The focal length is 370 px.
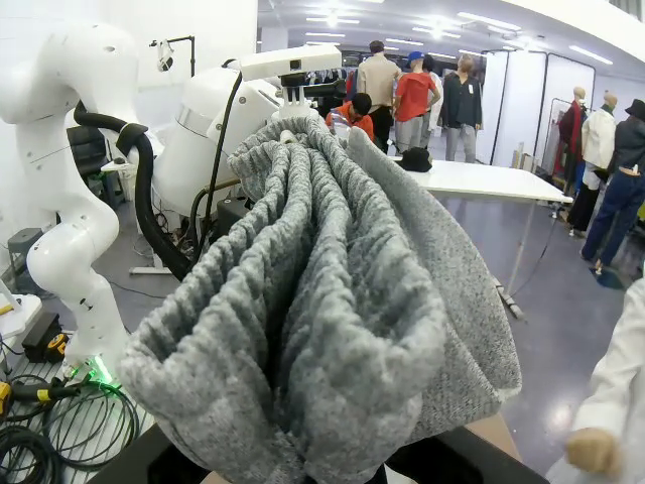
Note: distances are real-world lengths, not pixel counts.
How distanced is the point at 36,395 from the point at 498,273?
2872 millimetres

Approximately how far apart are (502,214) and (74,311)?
4117mm

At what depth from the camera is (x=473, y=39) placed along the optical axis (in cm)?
514.8

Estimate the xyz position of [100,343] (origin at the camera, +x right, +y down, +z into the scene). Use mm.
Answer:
(-486, 200, 682)

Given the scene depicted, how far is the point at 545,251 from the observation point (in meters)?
3.00

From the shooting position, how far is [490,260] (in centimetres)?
283.3

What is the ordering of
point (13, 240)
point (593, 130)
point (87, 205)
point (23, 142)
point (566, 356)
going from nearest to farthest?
point (23, 142)
point (87, 205)
point (566, 356)
point (13, 240)
point (593, 130)

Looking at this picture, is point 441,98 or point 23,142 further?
point 441,98

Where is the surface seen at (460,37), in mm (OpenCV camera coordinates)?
(2383, -3698, 5231)

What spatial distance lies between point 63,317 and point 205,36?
3.08 m

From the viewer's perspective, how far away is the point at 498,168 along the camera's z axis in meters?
2.21

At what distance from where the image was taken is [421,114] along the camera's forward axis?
3.72m

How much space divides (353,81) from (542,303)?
9.688ft

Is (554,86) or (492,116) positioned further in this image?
(492,116)

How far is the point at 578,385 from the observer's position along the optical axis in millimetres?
1573

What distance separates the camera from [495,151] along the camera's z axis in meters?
5.39

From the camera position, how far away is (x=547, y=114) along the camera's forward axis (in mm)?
4186

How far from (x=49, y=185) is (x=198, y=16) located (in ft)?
11.85

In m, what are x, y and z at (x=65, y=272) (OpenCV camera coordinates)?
(-0.477, 0.038, 0.560)

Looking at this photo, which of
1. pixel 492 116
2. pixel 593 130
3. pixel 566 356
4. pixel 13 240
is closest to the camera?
pixel 566 356

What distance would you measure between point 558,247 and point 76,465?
3.84 m

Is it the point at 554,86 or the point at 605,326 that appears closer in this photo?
the point at 605,326

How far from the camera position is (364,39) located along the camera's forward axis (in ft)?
19.07
